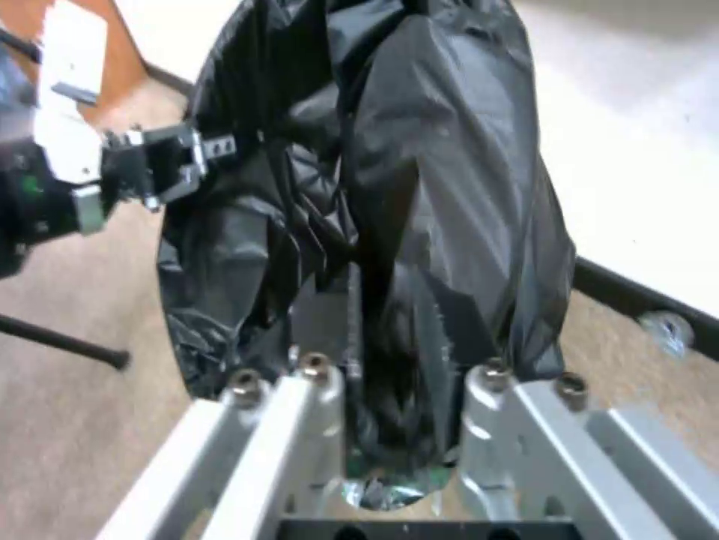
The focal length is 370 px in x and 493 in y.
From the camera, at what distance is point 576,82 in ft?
1.506

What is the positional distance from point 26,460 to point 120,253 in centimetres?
41.5

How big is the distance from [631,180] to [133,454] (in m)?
0.895

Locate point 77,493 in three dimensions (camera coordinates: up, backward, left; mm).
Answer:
(-312, -669, 528)

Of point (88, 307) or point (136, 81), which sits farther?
point (136, 81)

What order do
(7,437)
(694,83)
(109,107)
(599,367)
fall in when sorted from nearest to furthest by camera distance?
(694,83), (599,367), (7,437), (109,107)

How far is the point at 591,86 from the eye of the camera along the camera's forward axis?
0.450m

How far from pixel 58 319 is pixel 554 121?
3.762 feet

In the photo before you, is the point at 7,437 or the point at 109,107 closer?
the point at 7,437

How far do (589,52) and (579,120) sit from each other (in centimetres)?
7.5

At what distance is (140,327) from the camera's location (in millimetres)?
835

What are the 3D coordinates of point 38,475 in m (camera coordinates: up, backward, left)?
(-0.301, -0.704, 0.632)

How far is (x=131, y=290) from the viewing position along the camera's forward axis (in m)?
0.903

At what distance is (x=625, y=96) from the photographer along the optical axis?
16.95 inches

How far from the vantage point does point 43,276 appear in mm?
1014

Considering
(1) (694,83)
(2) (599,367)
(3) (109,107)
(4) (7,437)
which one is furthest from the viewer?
(3) (109,107)

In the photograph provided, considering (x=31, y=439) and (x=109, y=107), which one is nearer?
(x=31, y=439)

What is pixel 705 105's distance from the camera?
0.387 meters

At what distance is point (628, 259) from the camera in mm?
560

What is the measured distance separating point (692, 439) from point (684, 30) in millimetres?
393

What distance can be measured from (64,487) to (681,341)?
107.9 centimetres

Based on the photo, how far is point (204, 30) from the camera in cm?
100.5

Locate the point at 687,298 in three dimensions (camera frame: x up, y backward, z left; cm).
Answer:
(-3.1, -52.5, -48.1)
